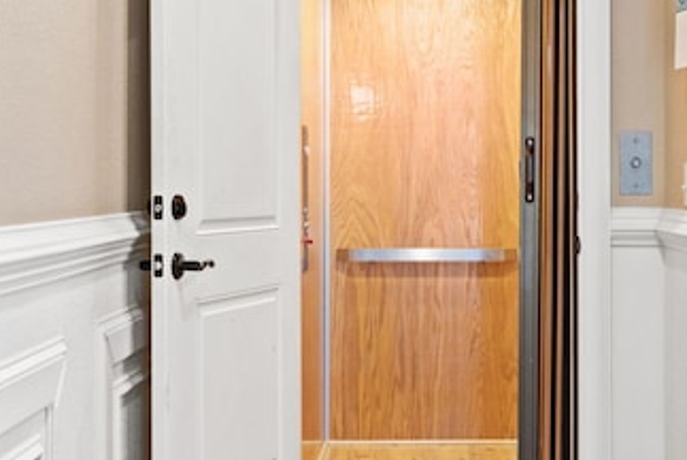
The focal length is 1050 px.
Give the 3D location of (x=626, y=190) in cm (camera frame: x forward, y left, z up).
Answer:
(320, -88, 12)

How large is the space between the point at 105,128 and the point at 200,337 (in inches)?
23.3

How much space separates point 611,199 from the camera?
3.21 m

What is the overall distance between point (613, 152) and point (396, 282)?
5.89 feet

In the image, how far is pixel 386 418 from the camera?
4.84m

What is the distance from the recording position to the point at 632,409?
3.22 m

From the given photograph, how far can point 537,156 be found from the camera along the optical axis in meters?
3.45

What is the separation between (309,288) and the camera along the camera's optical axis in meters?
4.35

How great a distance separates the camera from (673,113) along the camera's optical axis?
3080 millimetres

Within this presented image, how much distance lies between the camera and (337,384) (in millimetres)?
4860

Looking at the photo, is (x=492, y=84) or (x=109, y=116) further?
(x=492, y=84)

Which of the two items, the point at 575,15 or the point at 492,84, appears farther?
the point at 492,84

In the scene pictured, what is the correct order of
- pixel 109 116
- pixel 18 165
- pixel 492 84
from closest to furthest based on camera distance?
1. pixel 18 165
2. pixel 109 116
3. pixel 492 84

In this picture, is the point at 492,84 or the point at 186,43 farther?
the point at 492,84

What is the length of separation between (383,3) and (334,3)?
226 mm

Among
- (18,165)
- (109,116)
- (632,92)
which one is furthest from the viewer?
(632,92)

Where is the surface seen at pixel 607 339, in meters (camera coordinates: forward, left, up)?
(3.18, -0.81, -0.34)

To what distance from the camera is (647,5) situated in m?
3.16

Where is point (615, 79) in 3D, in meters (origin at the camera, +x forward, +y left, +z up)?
(3.18, -0.84, 0.46)

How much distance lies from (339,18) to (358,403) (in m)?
1.77

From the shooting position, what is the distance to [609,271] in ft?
10.5

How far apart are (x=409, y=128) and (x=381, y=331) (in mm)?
936

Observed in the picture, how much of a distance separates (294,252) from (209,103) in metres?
0.62
